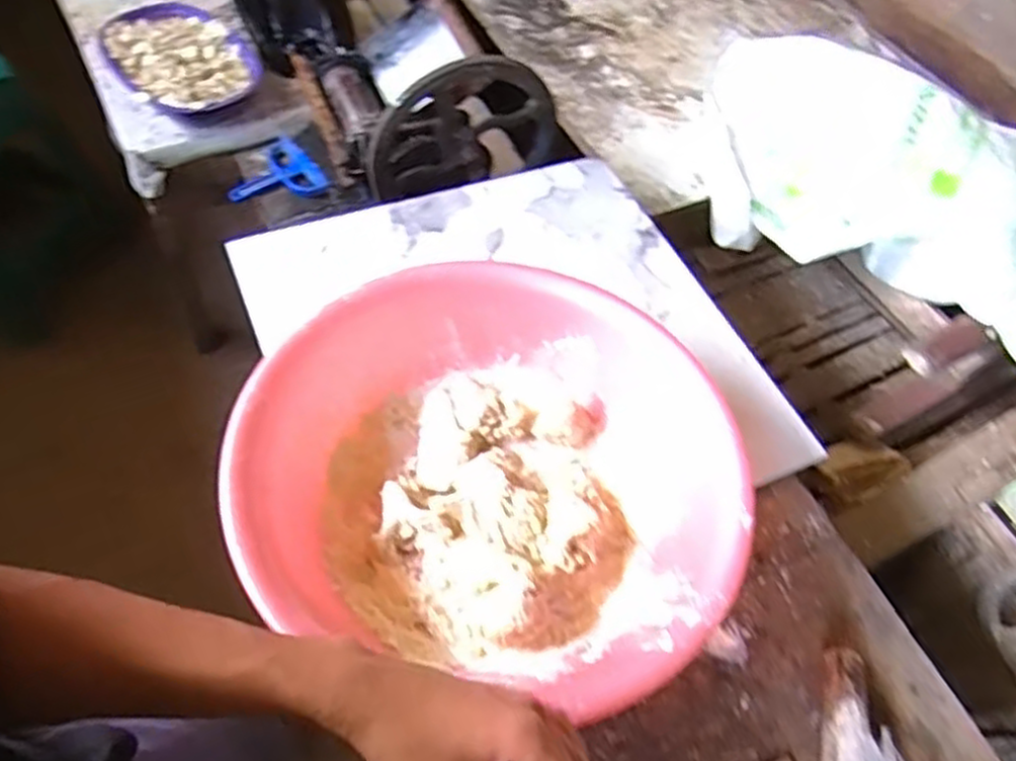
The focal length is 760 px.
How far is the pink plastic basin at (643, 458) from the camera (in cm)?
66.8
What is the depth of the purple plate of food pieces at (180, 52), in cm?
133.7
